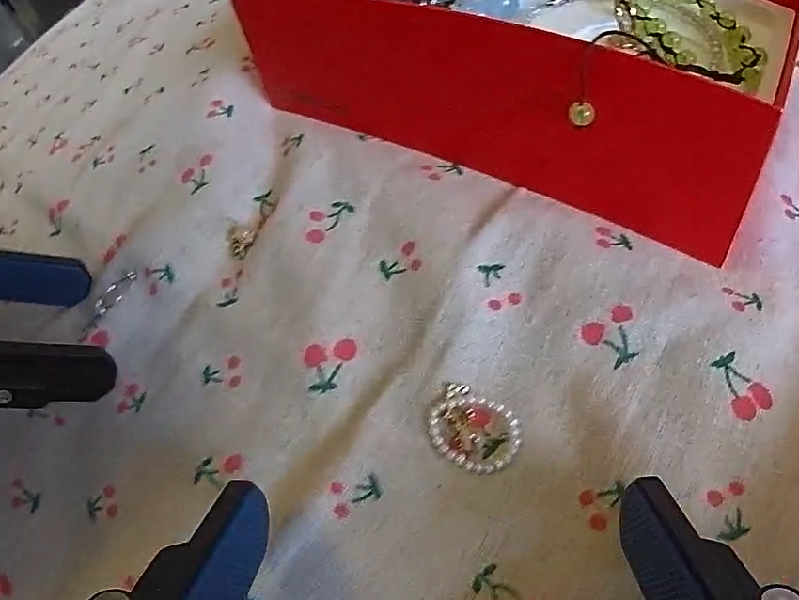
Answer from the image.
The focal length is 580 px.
Input: If a short strip of tape had to go all the way around its width, which is it more likely to reach around, the round pearl brooch or the red box at [509, 115]?
Output: The round pearl brooch.
Input: If you moved each item into the custom-cut foam slot meant for the other, which would refuse to go in, the round pearl brooch or the red box at [509, 115]?
Output: The red box.
